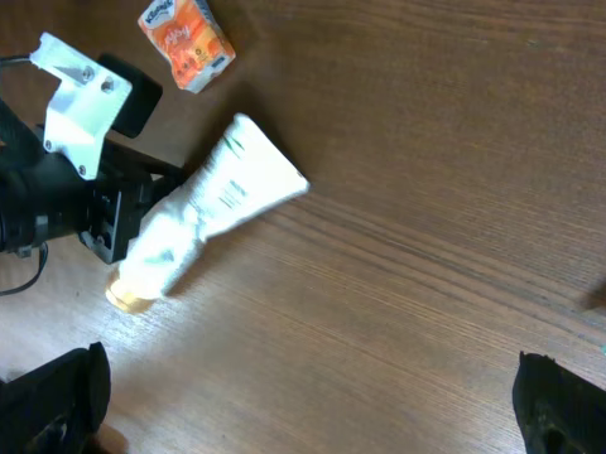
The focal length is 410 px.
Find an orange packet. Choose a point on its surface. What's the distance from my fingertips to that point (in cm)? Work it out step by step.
Where the fingertips would meet: at (301, 376), depth ≈ 9.5 cm
Orange packet: at (183, 32), depth ≈ 32.1 cm
Forward = object depth - fingertip depth = 32.1 - 9.5 = 22.6 cm
Right of the fingertips ≈ -9.3 cm
Down from the fingertips ≈ -18.7 cm
Distance = √(forward² + right² + down²) = √(22.6² + (-9.3)² + (-18.7)²) = 30.8 cm
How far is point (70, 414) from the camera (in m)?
0.085
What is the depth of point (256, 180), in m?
0.316
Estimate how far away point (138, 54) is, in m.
0.378
